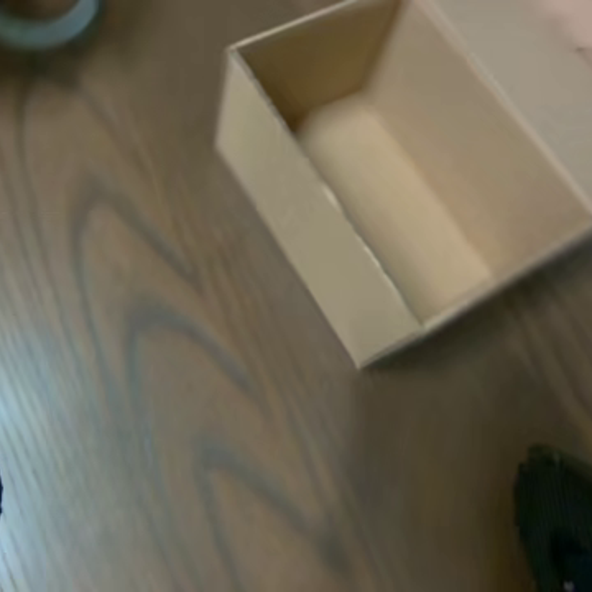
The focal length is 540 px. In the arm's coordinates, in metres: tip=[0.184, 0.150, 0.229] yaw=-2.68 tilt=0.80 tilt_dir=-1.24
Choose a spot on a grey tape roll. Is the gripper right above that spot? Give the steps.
Grey tape roll: at (23, 33)
Going straight down, the gripper lands at: (198, 494)
Offset right in the image ≈ -0.145 m
Offset up in the image ≈ 0.318 m
Image right, in the arm's axes = (cos(yaw), sin(yaw)) = (cos(-2.68), sin(-2.68)) = (-0.895, -0.445)
Image up, in the arm's axes = (-sin(yaw), cos(yaw)) = (0.445, -0.895)
Move = offset right × image right + offset up × image up = -0.145 × (-0.895, -0.445) + 0.318 × (0.445, -0.895) = (0.271, -0.220) m
Goal = tip + move = (0.184, 0.150) + (0.271, -0.220) = (0.455, -0.070) m
Length of the move = √(0.271² + (-0.220)²) = 0.349 m
Lined up (within 0.02 m)? 0.349 ≥ 0.02, so no
